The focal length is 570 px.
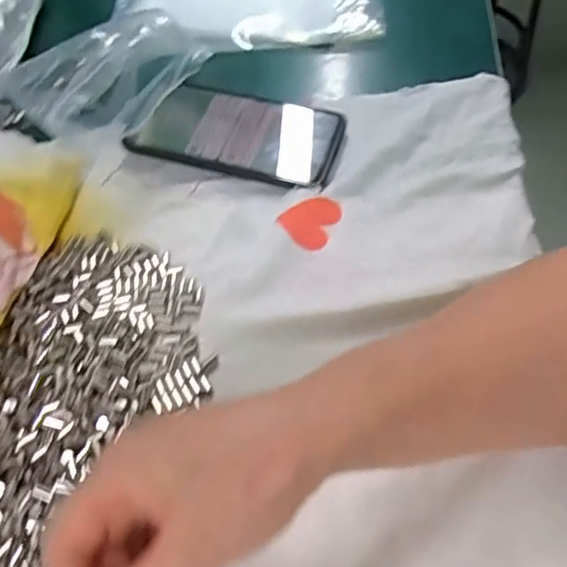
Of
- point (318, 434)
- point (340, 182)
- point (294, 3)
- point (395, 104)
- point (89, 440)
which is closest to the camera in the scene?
point (318, 434)

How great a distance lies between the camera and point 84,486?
202 mm

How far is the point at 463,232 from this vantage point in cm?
38.4

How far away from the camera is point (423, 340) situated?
9.70 inches

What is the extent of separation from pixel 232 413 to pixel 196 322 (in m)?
0.14

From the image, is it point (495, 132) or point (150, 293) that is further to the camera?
point (495, 132)

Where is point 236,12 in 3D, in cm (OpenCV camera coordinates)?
(-5.1, -29.6, 61.9)

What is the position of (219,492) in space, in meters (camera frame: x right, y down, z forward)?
(-0.022, 0.074, 0.201)

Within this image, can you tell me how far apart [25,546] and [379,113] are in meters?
0.37

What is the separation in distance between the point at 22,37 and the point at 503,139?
43.3cm

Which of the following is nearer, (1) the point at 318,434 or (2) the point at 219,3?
(1) the point at 318,434

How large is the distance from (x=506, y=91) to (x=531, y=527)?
33.0 centimetres

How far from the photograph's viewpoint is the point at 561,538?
0.893ft

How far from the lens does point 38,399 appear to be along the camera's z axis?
32.2cm

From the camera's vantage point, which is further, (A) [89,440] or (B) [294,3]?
(B) [294,3]

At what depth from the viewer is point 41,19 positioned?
1.814 feet

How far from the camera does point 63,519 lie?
19.9 centimetres

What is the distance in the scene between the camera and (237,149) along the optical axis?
42.3 centimetres

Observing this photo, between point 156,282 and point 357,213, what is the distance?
0.473ft

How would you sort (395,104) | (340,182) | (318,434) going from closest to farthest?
(318,434) → (340,182) → (395,104)

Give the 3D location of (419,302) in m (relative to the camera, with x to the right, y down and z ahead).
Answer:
(0.082, 0.012, 0.342)

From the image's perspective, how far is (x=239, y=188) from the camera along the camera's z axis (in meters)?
0.41

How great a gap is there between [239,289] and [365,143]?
0.503 ft
